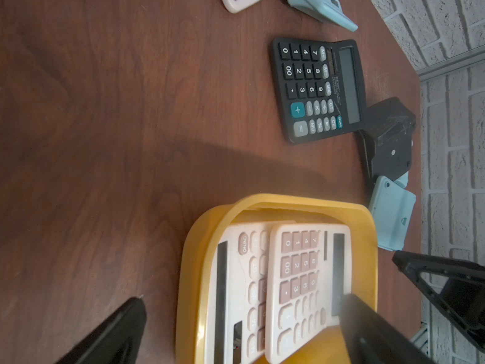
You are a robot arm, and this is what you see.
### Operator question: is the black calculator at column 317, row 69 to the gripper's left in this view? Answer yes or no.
no

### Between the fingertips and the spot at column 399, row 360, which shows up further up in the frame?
the fingertips

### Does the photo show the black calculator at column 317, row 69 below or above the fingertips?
above

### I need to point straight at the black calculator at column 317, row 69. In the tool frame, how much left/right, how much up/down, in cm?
9.4 right, 9.2 up

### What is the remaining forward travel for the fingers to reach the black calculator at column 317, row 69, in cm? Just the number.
23.8

